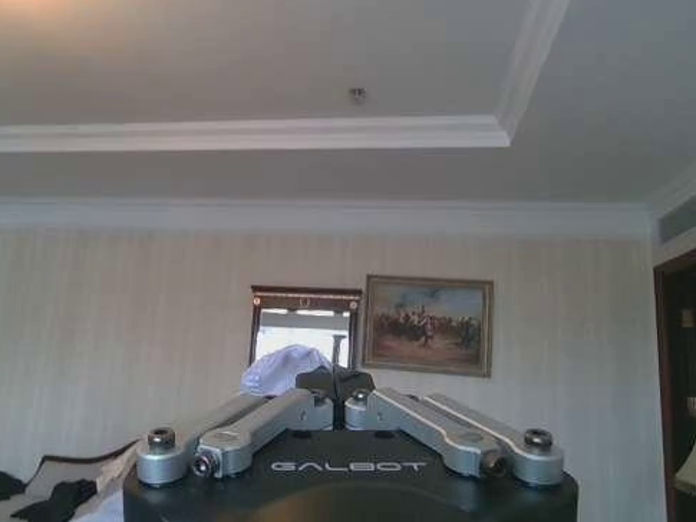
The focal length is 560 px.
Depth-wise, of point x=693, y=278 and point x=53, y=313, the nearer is point x=693, y=278.
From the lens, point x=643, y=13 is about 1.82 m away.
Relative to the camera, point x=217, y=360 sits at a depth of 3.83 m.
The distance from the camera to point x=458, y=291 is 3.73 m.
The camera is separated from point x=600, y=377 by 3.54 m.
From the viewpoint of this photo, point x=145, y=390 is 3.84 m away.
